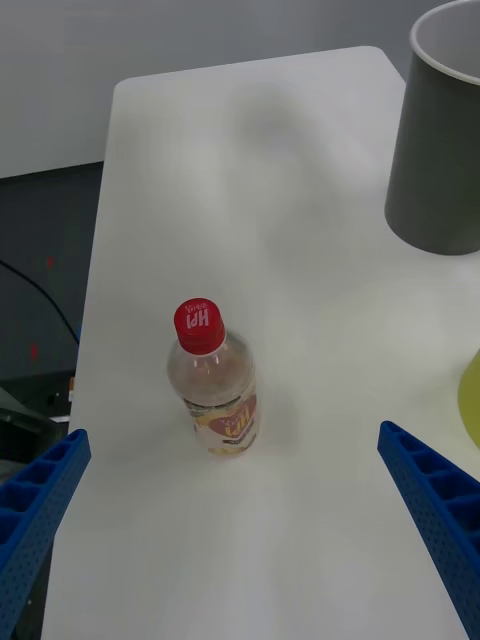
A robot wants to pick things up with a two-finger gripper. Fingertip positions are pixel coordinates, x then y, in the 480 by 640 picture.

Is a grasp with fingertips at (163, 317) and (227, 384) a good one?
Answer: Yes

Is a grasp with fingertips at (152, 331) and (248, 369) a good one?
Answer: Yes

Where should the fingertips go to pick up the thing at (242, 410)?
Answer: [[151, 329], [253, 321]]

